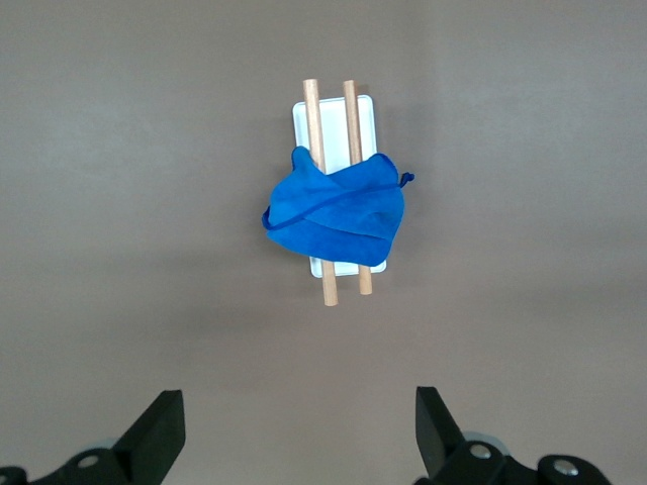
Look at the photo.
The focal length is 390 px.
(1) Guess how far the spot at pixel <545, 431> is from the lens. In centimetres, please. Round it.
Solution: Its depth is about 59 centimetres.
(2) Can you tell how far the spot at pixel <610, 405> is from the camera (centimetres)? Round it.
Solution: It's 57 centimetres away.
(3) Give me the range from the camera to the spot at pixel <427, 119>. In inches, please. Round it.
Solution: Maybe 20 inches.
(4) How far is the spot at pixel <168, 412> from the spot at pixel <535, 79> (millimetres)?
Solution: 564 millimetres
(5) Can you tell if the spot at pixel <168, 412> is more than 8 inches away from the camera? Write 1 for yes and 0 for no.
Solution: 0
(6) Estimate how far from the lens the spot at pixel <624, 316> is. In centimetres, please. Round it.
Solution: Roughly 55 centimetres.
